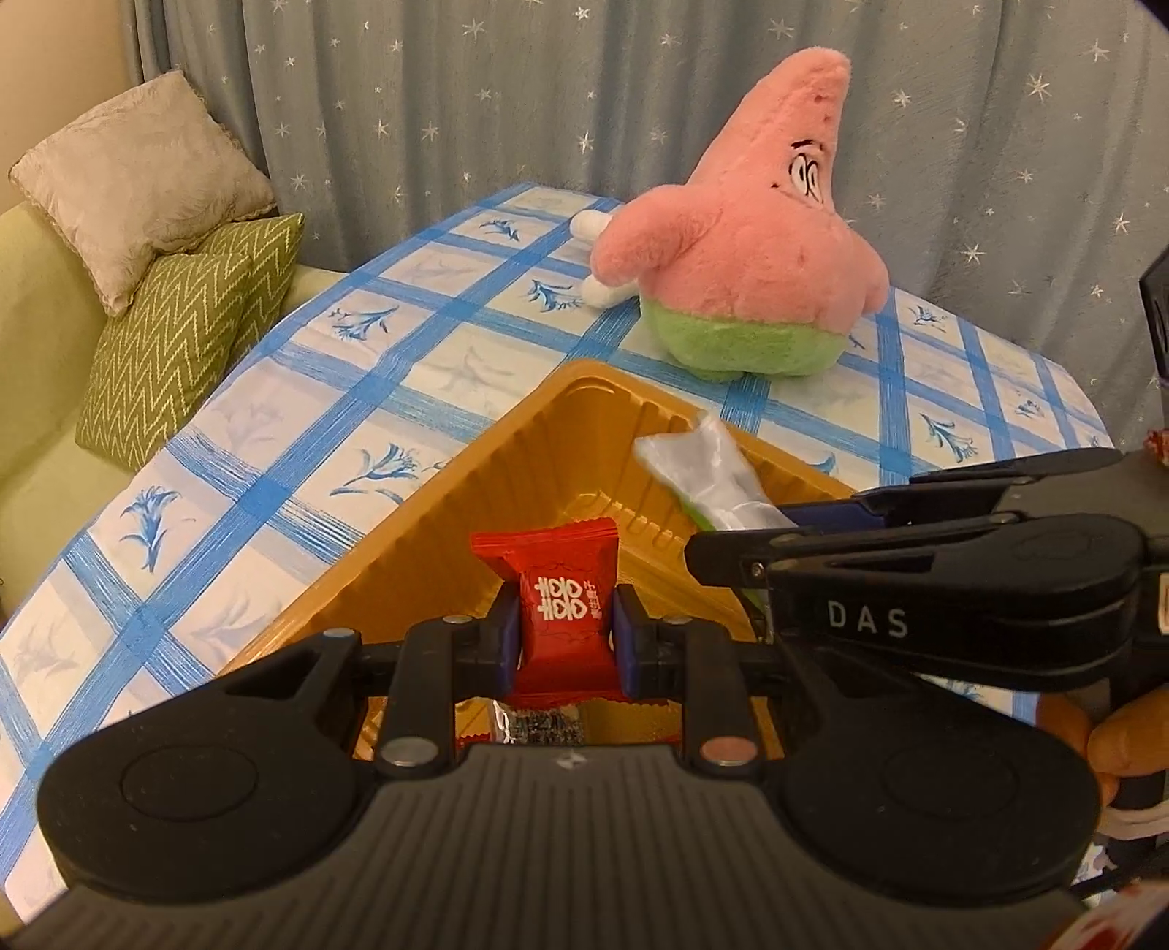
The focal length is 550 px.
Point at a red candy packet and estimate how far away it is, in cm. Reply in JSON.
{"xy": [560, 622], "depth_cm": 13.7}
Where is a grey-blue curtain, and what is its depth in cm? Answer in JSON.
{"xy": [512, 110], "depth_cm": 62.7}
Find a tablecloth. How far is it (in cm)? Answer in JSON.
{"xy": [410, 366], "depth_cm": 36.9}
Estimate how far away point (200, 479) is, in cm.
28.9
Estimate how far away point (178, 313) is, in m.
0.628
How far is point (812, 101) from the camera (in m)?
0.269
